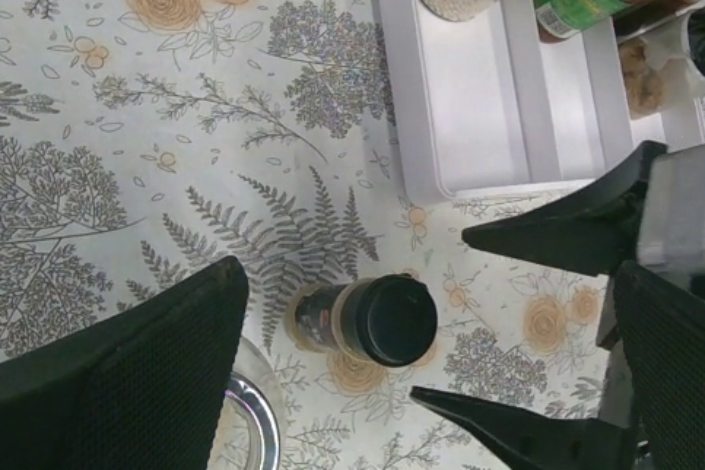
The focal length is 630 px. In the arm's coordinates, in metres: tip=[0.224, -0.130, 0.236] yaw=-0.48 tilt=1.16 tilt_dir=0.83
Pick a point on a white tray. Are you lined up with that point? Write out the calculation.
White tray: pixel (517, 127)
Going straight down, the gripper lands at: (219, 300)
Offset right in the picture: about 0.204 m
Offset up in the picture: about 0.131 m
Picture right, in the arm's axes = (cos(yaw), sin(yaw)) = (cos(-0.48), sin(-0.48)) = (0.887, -0.462)
Picture up, in the arm's axes = (-sin(yaw), cos(yaw)) = (0.462, 0.887)
Move = offset right * picture right + offset up * picture up = 0.204 * (0.887, -0.462) + 0.131 * (0.462, 0.887) = (0.241, 0.022) m
Goal = tip + move = (0.224, -0.130) + (0.241, 0.022) = (0.465, -0.108) m
Length of the move = sqrt(0.241^2 + 0.022^2) = 0.242 m
Lined up (within 0.02 m)? 0.242 >= 0.02, so no
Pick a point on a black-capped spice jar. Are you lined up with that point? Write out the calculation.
Black-capped spice jar: pixel (367, 317)
Going straight down, the gripper lands at: (219, 300)
Offset right in the picture: about 0.041 m
Offset up in the picture: about -0.010 m
Picture right, in the arm's axes = (cos(yaw), sin(yaw)) = (cos(-0.48), sin(-0.48)) = (0.887, -0.462)
Picture up, in the arm's axes = (-sin(yaw), cos(yaw)) = (0.462, 0.887)
Move = offset right * picture right + offset up * picture up = 0.041 * (0.887, -0.462) + (-0.010) * (0.462, 0.887) = (0.032, -0.028) m
Goal = tip + move = (0.224, -0.130) + (0.032, -0.028) = (0.256, -0.158) m
Length of the move = sqrt(0.032^2 + (-0.028)^2) = 0.043 m
Lined up (within 0.02 m)? 0.043 >= 0.02, so no
